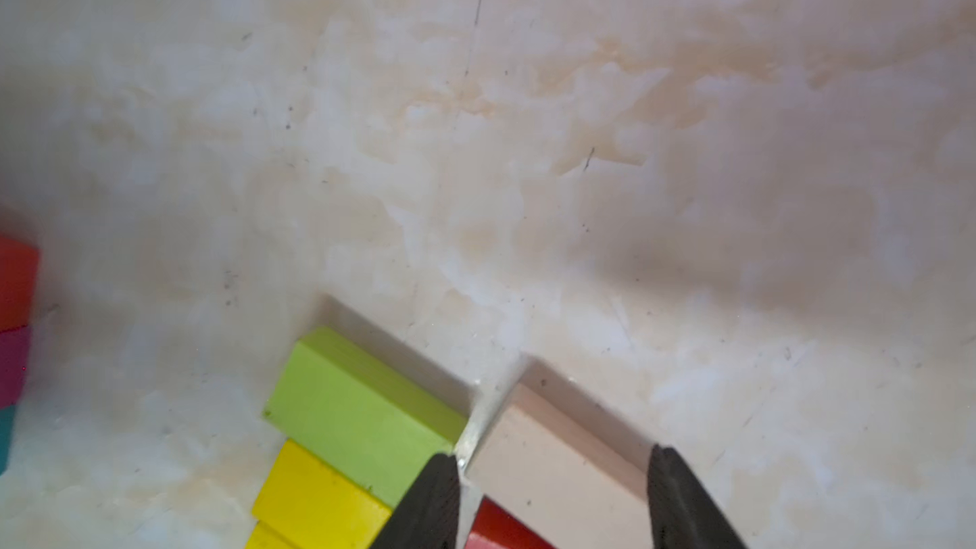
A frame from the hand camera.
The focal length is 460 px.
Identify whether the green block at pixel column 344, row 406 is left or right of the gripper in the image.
Left, I think.
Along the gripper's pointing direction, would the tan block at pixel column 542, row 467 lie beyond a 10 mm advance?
Yes.
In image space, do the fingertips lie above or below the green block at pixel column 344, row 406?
The fingertips appear below the green block at pixel column 344, row 406 in the photo.
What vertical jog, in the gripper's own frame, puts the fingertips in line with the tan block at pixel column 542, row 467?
You'd move 42 mm down.
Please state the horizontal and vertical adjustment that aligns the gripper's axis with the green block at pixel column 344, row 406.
Shift 68 mm left and 29 mm down.
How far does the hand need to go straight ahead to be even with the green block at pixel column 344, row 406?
43 mm more.
